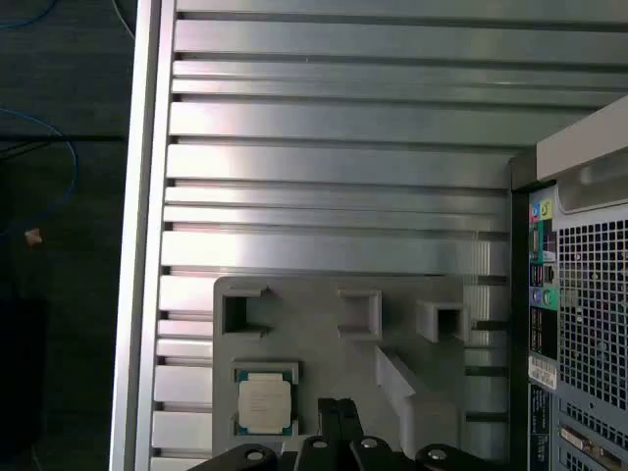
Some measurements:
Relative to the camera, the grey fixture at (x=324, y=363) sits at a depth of thirty-three centimetres.
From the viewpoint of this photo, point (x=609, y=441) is twenty-five centimetres away.
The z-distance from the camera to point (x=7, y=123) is one hundred twenty-five centimetres.
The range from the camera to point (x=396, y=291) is thirty-four centimetres.
